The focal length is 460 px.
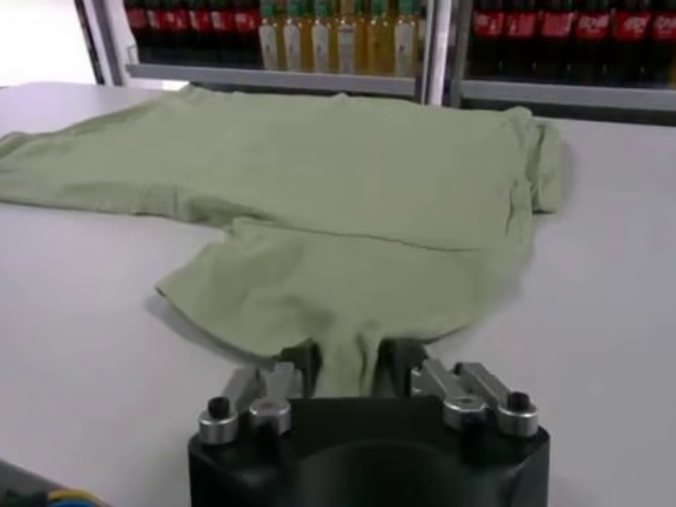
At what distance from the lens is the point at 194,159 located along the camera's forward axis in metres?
0.478

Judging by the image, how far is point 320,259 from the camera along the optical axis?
30.9 cm

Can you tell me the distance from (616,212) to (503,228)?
0.116m

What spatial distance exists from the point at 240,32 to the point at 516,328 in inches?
47.79

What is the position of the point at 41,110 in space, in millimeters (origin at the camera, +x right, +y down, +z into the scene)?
(-451, -217, 696)

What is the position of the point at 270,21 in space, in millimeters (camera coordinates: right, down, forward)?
(-176, -603, 1191)

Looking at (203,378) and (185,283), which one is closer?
(203,378)

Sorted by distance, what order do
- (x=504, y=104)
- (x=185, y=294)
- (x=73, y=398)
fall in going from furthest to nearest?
(x=504, y=104) → (x=185, y=294) → (x=73, y=398)

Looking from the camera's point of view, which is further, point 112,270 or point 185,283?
point 112,270

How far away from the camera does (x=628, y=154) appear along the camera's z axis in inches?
18.85

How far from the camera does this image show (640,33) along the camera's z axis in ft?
3.080

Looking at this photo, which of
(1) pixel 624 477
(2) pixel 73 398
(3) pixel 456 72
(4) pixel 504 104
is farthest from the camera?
(4) pixel 504 104

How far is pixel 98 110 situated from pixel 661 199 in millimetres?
722

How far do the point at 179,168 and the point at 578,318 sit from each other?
37.3cm

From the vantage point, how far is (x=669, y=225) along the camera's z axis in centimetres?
36.6

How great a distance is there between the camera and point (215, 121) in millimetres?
588

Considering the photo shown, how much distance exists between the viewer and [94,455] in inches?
7.74

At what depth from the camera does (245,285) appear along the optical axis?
281mm

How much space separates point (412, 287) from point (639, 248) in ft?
0.623

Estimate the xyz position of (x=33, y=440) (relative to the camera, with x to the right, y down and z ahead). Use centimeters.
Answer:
(-13.6, 8.3, 20.3)

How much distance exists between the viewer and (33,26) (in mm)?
2244

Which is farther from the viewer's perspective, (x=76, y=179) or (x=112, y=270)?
(x=76, y=179)

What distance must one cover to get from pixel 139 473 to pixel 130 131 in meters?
0.482
